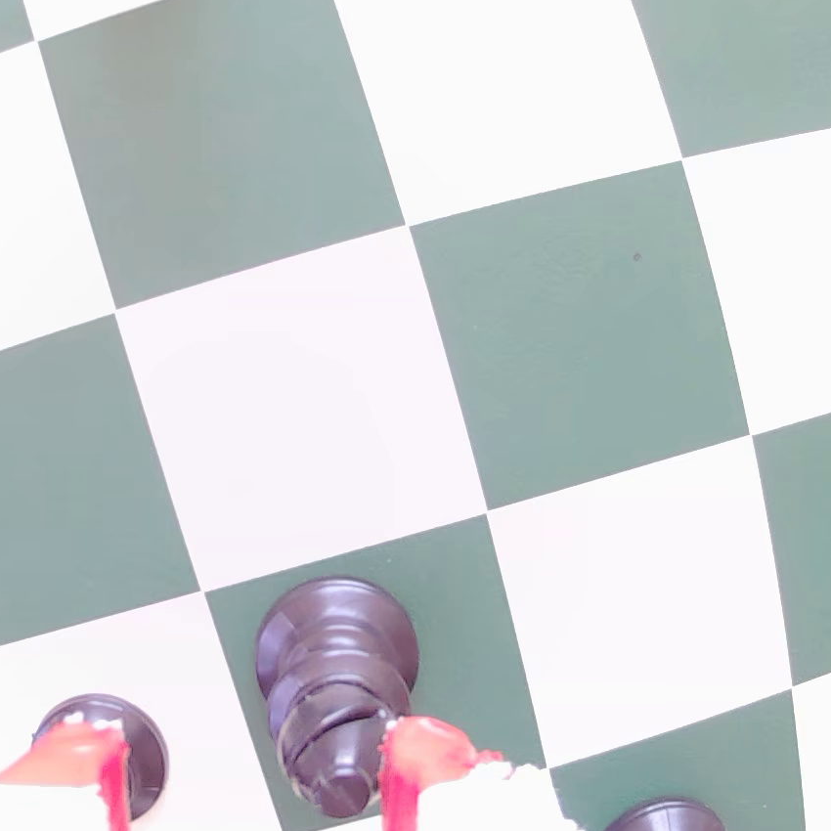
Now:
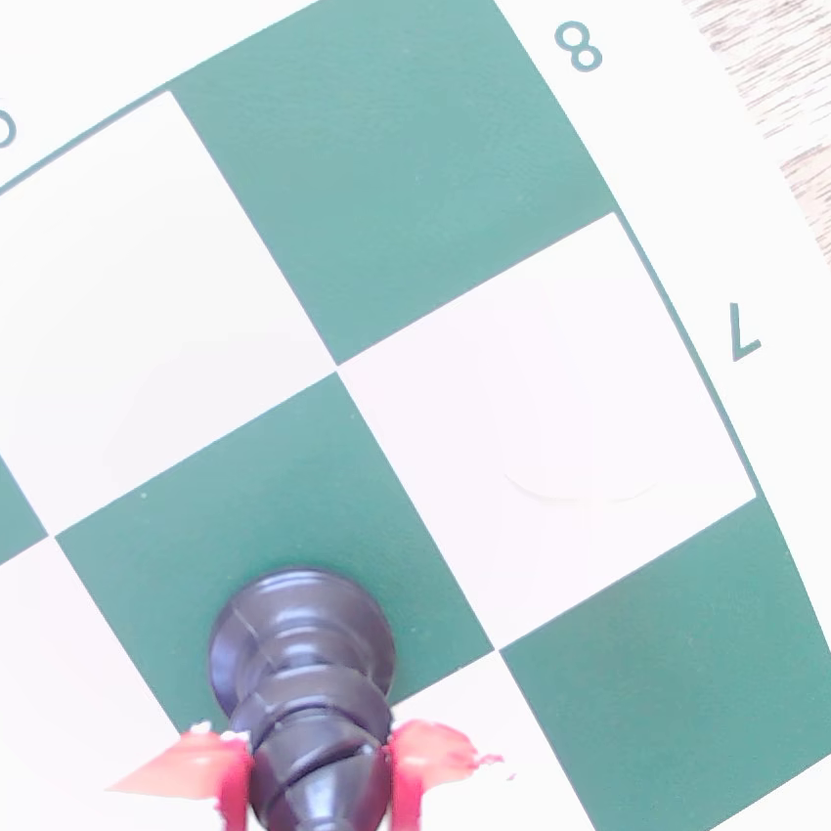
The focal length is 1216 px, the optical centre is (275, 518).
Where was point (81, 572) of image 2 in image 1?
out of view
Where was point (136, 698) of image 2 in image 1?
[630, 46]
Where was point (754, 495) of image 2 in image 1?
out of view
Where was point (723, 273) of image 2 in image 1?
out of view
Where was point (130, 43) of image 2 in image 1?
out of view
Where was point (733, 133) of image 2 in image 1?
out of view
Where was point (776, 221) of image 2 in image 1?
out of view
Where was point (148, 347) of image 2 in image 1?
out of view
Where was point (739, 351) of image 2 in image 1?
out of view
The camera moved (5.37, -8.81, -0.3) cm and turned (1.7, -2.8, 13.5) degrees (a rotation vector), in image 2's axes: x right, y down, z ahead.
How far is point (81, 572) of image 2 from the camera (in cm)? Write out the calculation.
Same point in image 1: out of view, so can't triangulate
Estimated depth ≈ 13.9 cm
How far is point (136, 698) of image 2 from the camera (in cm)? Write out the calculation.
Same point in image 1: (630, 46)
Lens distortion: too large to triangulate
Estimated depth ≈ 14.1 cm
